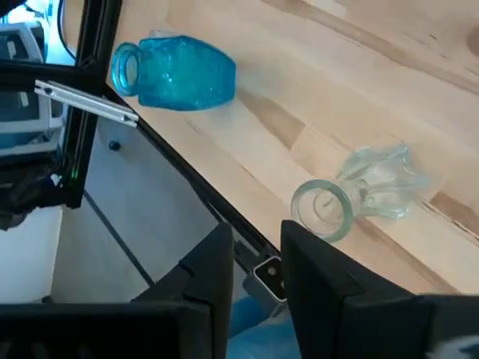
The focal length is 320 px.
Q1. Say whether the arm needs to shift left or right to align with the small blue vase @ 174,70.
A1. That's left.

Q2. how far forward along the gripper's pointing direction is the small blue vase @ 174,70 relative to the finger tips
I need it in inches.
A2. That'd be 8.3 inches.

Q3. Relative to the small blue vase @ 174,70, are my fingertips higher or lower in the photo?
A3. In the photo, the fingertips appear lower than the small blue vase @ 174,70.

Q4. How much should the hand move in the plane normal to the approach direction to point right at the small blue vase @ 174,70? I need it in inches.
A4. It's 2.3 inches left and 1.8 inches up.

